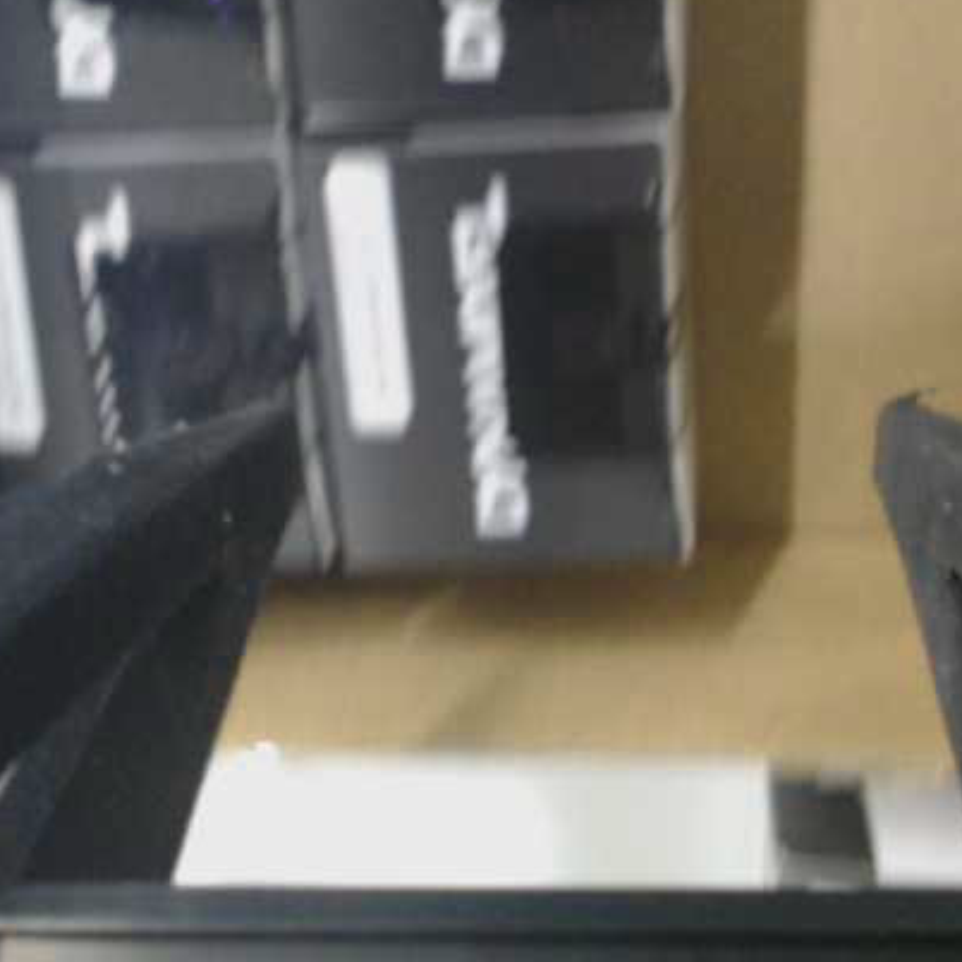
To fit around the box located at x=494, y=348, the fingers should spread 0.048 metres.
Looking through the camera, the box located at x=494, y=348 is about 0.203 metres away.
